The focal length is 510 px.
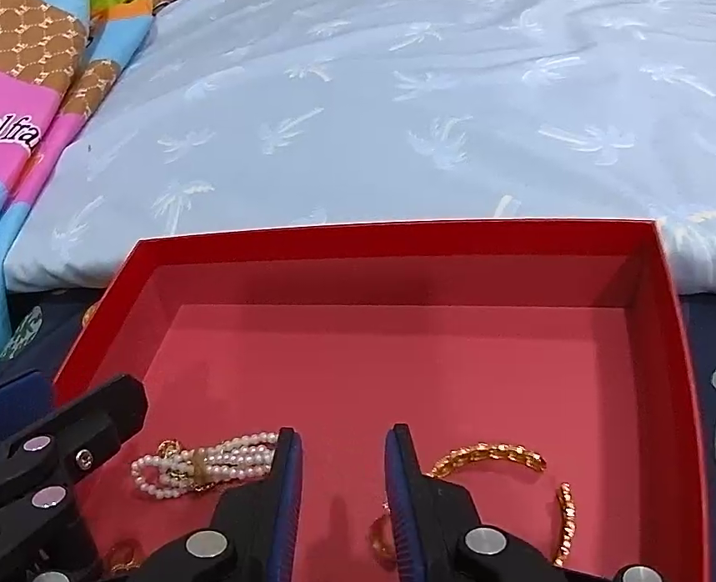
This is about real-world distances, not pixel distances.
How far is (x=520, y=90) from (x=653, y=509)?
9.50 inches

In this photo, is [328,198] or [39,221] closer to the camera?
[328,198]

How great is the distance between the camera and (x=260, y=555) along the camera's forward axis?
77mm

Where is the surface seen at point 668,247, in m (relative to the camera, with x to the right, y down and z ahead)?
(0.129, -0.020, 0.187)

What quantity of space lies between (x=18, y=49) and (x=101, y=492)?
0.475m

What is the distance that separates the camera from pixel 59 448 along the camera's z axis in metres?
0.104

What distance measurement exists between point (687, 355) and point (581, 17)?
1.117 feet

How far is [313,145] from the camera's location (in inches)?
11.57

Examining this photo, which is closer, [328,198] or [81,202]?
[328,198]

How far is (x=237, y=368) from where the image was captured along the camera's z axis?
9.32 inches

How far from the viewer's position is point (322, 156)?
0.285 m

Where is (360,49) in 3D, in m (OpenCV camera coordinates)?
(0.003, -0.191, 0.379)

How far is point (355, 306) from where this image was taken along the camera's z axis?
0.793 feet

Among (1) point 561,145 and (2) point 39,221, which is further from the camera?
(2) point 39,221

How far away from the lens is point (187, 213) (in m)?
0.276

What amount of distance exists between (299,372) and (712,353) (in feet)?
0.596

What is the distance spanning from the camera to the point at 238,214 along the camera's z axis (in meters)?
0.265
